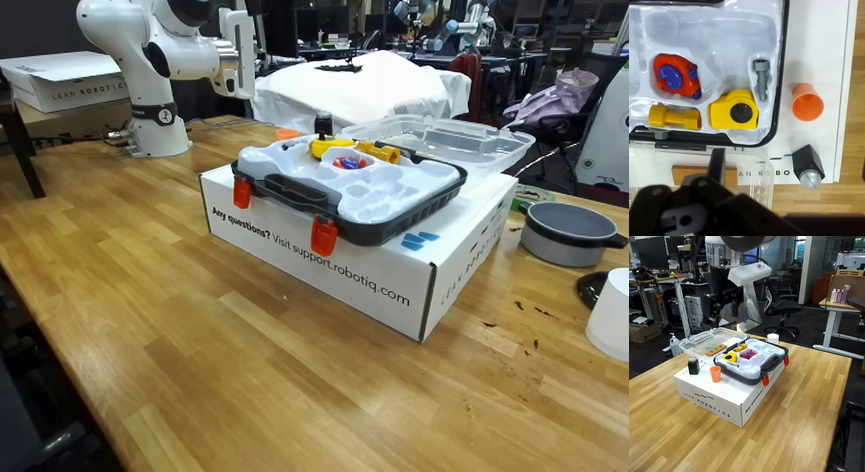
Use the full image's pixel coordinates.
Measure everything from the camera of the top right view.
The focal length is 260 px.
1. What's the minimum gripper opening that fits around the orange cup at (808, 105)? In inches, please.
about 1.6 in
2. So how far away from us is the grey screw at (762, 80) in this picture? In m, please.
about 0.316 m
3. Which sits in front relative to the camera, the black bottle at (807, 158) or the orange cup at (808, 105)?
the orange cup
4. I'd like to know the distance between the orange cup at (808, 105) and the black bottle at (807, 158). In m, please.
about 0.093 m
